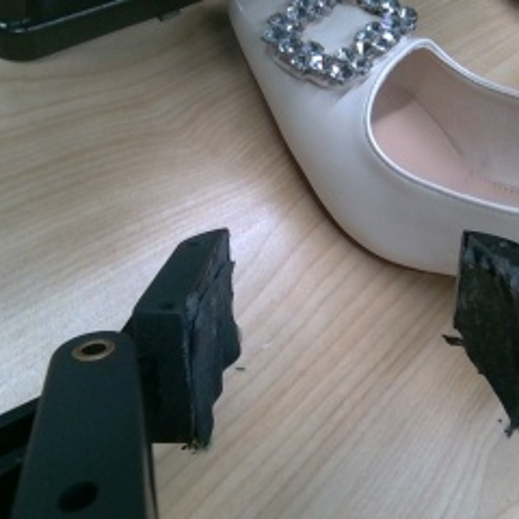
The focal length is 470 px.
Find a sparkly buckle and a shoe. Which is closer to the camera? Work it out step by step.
Sparkly buckle: at (331, 70), depth ≈ 15.9 cm
Shoe: at (431, 148), depth ≈ 20.6 cm
Comparison: 15.9 < 20.6
Closer: sparkly buckle
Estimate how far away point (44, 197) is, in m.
0.150
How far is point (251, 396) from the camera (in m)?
0.149
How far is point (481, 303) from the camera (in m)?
0.095
